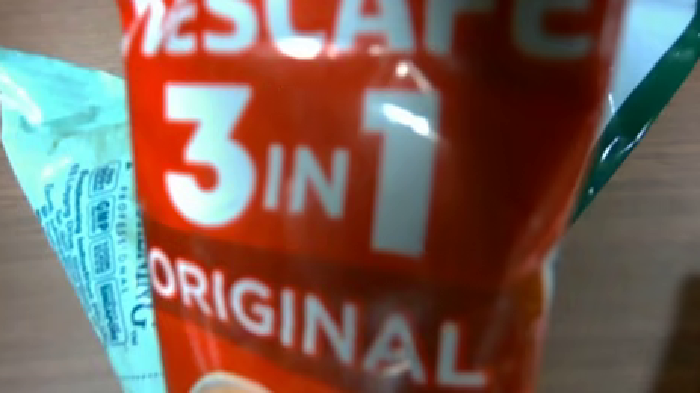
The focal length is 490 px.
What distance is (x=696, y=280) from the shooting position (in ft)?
0.678

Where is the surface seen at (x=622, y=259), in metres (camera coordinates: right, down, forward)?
(0.113, 0.026, 0.207)

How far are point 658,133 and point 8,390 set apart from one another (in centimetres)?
30.4

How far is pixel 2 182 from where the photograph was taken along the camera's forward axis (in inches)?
8.34

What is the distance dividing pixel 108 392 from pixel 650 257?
0.791 feet

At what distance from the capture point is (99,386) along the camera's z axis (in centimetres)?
21.0

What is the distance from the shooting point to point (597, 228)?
207mm

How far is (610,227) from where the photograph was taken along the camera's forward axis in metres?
0.207

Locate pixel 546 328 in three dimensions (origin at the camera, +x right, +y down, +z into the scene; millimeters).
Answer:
(83, 56, 207)

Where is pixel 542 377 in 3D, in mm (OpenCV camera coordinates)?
(81, 77, 207)

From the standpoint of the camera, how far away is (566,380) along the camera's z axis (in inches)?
8.14

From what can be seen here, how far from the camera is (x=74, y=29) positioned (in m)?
0.212

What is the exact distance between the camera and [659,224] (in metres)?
0.207

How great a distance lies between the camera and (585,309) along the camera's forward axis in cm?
20.7

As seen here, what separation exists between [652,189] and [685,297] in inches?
1.86
